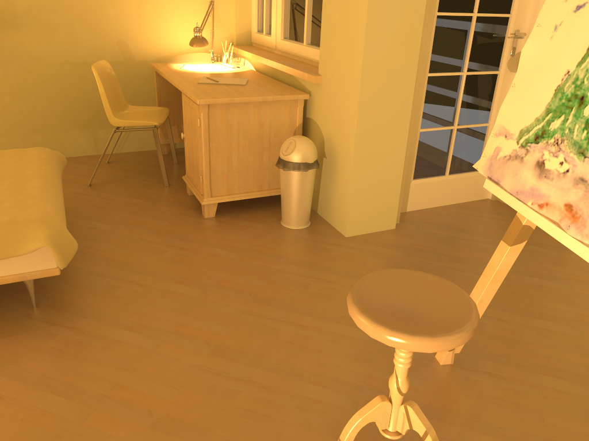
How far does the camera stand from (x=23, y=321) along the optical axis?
2.10 metres

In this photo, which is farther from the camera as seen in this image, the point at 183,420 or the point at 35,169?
the point at 35,169

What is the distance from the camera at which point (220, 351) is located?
1.98 meters

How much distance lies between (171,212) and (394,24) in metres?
1.68

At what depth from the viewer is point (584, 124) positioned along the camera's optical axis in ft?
4.46

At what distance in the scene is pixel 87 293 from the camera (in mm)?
2306

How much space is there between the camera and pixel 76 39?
372 centimetres

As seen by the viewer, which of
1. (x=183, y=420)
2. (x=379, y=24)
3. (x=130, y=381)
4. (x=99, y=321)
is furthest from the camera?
(x=379, y=24)

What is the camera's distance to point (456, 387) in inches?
72.8

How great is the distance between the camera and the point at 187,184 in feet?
10.9

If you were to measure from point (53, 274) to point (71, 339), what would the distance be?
0.28m

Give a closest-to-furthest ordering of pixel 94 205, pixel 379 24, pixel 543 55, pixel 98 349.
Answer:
pixel 543 55, pixel 98 349, pixel 379 24, pixel 94 205

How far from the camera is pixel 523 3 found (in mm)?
3032

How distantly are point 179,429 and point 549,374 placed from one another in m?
1.37

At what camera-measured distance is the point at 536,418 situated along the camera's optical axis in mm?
1729

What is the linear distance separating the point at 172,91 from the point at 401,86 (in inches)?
79.9

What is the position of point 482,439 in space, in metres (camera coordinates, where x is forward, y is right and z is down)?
(1.64, 0.60, 0.70)

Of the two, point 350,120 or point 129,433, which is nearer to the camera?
point 129,433

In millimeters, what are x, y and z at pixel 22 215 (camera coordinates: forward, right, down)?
(2028, -1083, -19)

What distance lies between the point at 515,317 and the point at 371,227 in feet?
3.19

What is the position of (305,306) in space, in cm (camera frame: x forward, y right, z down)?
(228, 5, 39)

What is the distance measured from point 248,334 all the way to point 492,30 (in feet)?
7.58

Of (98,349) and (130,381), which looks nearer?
(130,381)
